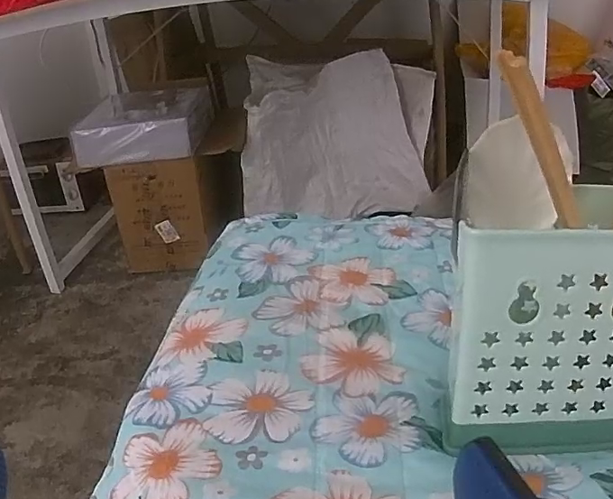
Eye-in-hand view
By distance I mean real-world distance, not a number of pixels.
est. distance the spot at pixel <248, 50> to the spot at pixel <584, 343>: 172.3 centimetres
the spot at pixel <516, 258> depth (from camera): 24.8 centimetres
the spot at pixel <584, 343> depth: 26.4 centimetres
